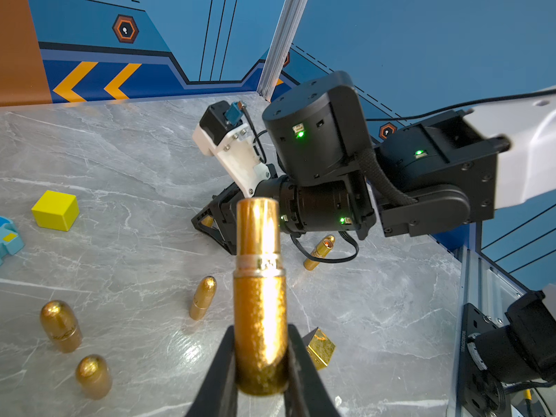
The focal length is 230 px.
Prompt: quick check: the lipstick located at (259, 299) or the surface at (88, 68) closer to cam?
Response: the lipstick located at (259, 299)

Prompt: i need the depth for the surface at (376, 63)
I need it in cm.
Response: 60.1 cm

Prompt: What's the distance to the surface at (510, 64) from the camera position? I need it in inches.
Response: 18.9 in

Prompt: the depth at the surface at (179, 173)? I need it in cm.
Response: 38.8 cm

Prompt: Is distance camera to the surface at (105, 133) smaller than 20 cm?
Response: no

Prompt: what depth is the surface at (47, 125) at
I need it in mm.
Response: 339 mm

